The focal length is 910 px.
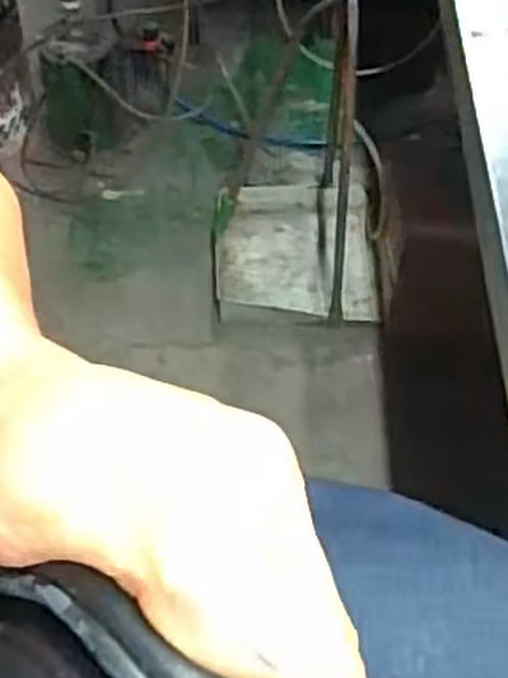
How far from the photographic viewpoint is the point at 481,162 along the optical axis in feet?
2.521

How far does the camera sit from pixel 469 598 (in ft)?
1.513

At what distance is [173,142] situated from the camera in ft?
6.589

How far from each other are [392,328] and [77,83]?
0.800 metres

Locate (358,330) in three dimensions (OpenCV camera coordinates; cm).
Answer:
(18.7, -1.8, 165.1)

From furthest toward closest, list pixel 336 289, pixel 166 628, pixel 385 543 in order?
pixel 336 289
pixel 385 543
pixel 166 628

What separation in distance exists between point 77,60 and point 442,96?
0.781 metres

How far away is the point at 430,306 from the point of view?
5.082 ft

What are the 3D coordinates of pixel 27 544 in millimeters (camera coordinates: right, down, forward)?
(-43, 38, 173)

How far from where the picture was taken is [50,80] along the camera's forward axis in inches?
71.12

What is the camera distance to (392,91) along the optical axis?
1.988m

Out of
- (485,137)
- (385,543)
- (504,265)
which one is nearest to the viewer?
(385,543)

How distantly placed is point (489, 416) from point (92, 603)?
51.15 inches

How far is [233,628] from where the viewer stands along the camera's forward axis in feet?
0.500

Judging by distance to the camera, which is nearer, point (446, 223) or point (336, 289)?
point (446, 223)

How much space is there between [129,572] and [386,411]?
55.19 inches

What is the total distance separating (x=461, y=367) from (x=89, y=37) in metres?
1.008

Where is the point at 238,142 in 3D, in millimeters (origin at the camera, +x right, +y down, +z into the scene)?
(-34, -441, 2003)

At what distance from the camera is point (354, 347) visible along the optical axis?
163.2 cm

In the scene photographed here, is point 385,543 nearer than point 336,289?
Yes

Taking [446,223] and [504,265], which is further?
[446,223]

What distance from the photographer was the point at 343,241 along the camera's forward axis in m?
1.752

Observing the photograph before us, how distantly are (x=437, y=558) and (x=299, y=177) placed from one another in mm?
1420
